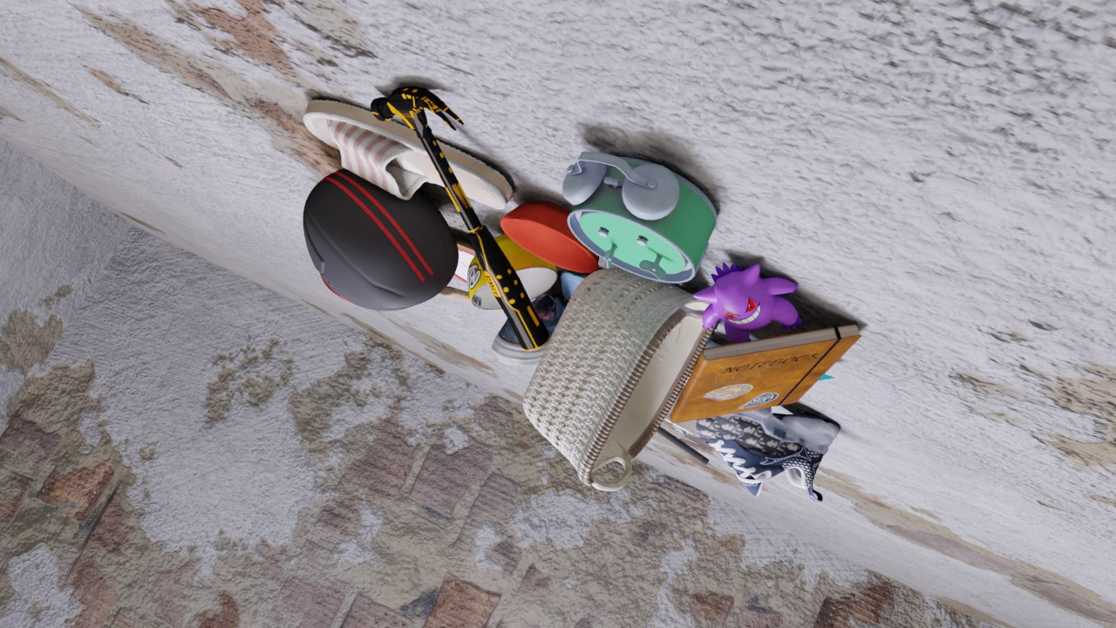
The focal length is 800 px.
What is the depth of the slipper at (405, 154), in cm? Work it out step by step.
Edges: (303, 119), (507, 206)
Physical span across the line of sight ≈ 24.8 cm
Apparent span = √((507 − 303)² + (206 − 119)²) = 222 px
Depth = focal length × physical span ÷ apparent span = 800 × 24.8 ÷ 222 = 89.4 cm
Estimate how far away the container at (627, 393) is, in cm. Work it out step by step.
Edges: (682, 289), (581, 481)
Physical span across the line of sight ≈ 24.9 cm
Apparent span = √((682 − 581)² + (481 − 289)²) = 217 px
Depth = focal length × physical span ÷ apparent span = 800 × 24.9 ÷ 217 = 91.8 cm
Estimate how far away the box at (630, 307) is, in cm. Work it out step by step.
Edges: (558, 320), (711, 332)
Physical span across the line of sight ≈ 19.5 cm
Apparent span = √((711 − 558)² + (332 − 320)²) = 153 px
Depth = focal length × physical span ÷ apparent span = 800 × 19.5 ÷ 153 = 102.0 cm
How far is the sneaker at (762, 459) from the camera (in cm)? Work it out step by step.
Edges: (688, 423), (836, 436)
Physical span across the line of sight ≈ 22.0 cm
Apparent span = √((836 − 688)² + (436 − 423)²) = 149 px
Depth = focal length × physical span ÷ apparent span = 800 × 22.0 ÷ 149 = 118.1 cm
